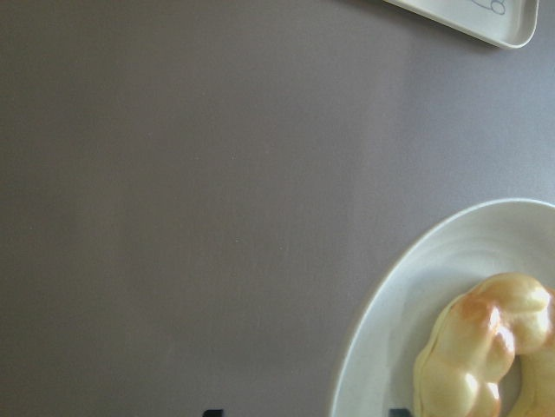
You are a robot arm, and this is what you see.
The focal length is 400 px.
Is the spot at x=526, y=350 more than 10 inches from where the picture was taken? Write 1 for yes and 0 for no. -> 0
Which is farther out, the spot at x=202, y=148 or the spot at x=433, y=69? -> the spot at x=433, y=69
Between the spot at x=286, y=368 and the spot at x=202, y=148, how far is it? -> 7.0 inches
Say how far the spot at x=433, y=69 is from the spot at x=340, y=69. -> 3.8 inches
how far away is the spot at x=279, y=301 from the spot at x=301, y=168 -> 4.1 inches
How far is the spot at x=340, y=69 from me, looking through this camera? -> 12.9 inches
